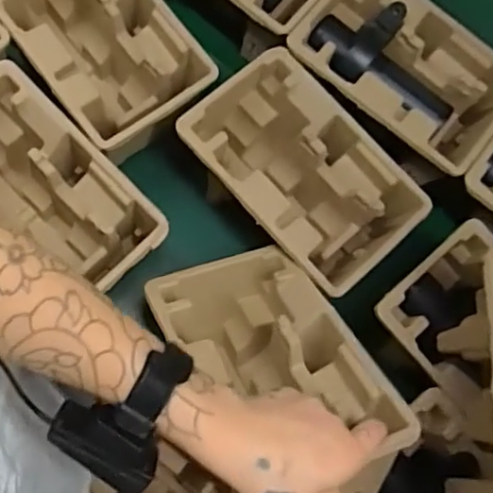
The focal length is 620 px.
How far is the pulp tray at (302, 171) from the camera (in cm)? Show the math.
Edges: (222, 84), (386, 255)
True size: about 24.7 cm
Size in the image = sqrt((386 - 222)^2 + (255 - 84)^2) = 237 px
Distance from the camera = focal length * true size / size in the image = 620 * 24.7 / 237 = 64.6 cm
